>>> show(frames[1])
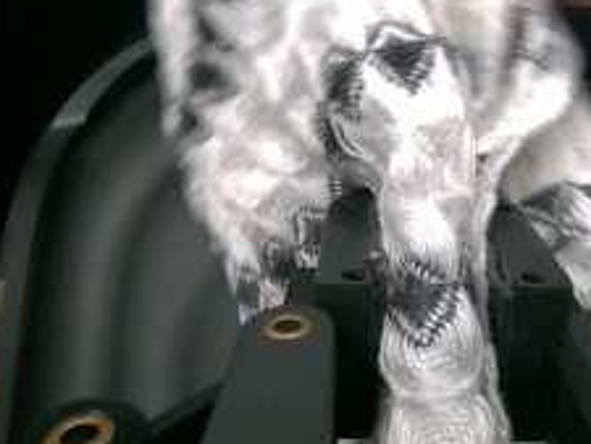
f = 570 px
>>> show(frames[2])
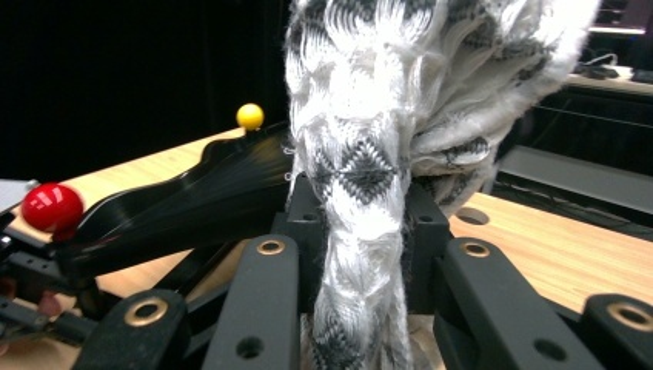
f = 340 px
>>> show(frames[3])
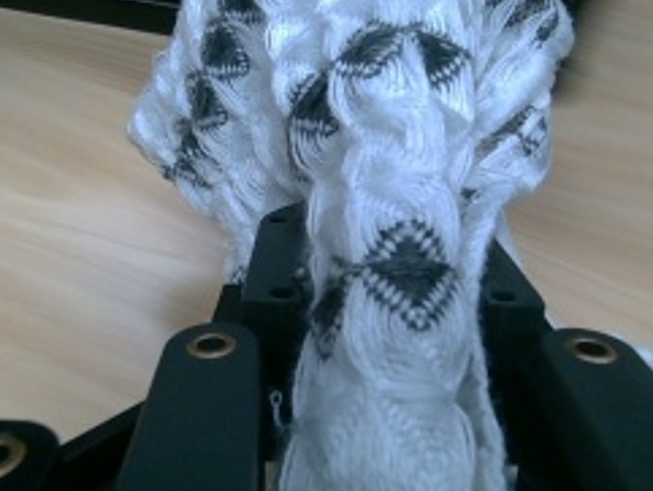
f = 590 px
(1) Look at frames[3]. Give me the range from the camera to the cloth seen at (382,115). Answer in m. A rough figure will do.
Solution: 0.08
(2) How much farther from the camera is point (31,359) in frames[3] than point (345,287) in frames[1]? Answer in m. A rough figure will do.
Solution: 0.06
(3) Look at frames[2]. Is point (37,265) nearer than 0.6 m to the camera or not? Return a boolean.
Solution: True
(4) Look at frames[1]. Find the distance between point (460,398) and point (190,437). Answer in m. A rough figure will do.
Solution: 0.03
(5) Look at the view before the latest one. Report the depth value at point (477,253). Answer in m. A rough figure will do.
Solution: 0.08
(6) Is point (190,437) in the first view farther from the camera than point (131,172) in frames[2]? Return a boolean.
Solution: False
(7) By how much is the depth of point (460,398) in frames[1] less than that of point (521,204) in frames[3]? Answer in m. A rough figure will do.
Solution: 0.11
